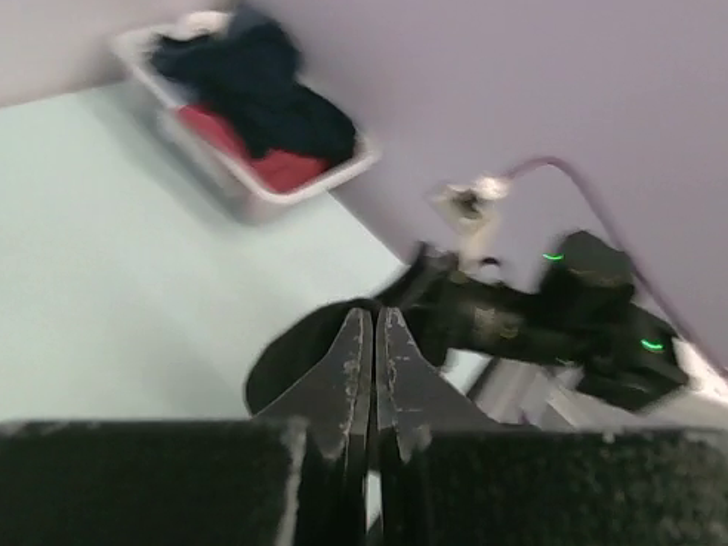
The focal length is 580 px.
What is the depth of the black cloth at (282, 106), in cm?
85.8
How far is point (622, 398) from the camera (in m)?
0.468
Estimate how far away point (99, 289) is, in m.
0.658
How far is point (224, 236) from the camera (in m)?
0.792
